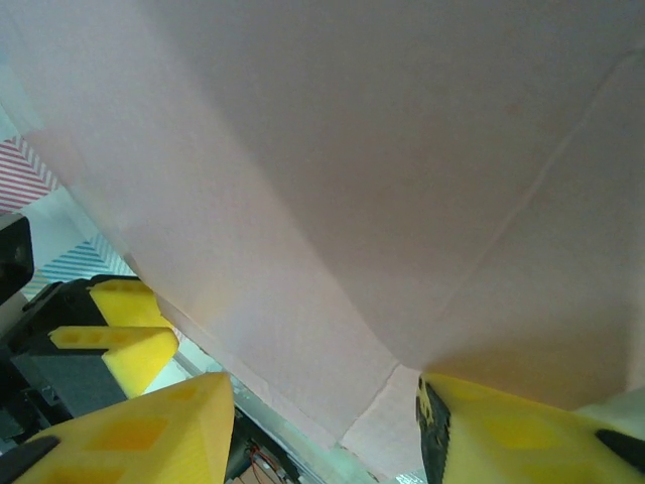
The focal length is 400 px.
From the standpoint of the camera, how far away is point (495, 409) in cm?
7.1

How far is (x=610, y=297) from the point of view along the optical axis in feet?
0.216

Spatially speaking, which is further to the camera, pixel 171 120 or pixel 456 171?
pixel 171 120

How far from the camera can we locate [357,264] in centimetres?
10.5

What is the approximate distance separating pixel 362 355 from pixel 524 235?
7.5cm

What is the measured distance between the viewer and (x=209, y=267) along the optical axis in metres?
0.174

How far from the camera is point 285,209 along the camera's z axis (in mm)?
113

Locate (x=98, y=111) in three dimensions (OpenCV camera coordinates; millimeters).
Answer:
(-90, -54, 161)

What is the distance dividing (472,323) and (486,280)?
0.014m

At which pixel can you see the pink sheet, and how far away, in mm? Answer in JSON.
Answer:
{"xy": [354, 150], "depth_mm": 84}

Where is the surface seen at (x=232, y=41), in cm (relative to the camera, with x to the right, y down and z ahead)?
(-1.9, -4.5, 8.8)

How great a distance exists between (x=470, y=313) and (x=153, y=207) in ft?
0.473

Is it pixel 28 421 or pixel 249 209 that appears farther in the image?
pixel 28 421

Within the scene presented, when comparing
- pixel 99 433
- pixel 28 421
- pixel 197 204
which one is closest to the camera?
pixel 99 433

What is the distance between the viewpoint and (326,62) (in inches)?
2.96

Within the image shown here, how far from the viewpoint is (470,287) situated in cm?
8.4

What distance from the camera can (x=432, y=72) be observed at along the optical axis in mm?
63
